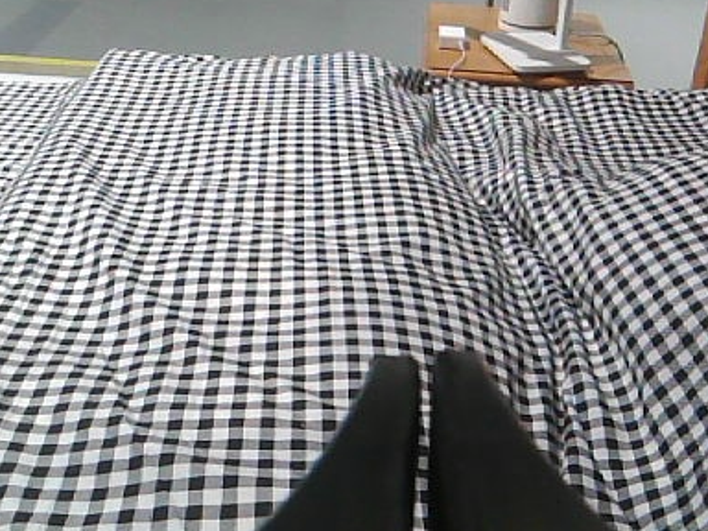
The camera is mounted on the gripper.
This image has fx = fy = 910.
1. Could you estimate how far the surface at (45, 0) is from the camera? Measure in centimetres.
Maybe 387.9 centimetres.
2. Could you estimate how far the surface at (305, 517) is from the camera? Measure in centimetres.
Maybe 8.0 centimetres.
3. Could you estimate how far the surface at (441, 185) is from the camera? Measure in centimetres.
Maybe 104.6 centimetres.
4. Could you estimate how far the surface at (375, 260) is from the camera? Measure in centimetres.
Maybe 87.9 centimetres.
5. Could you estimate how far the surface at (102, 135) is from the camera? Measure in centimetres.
Maybe 116.8 centimetres.
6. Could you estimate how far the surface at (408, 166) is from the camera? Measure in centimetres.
Maybe 106.4 centimetres.
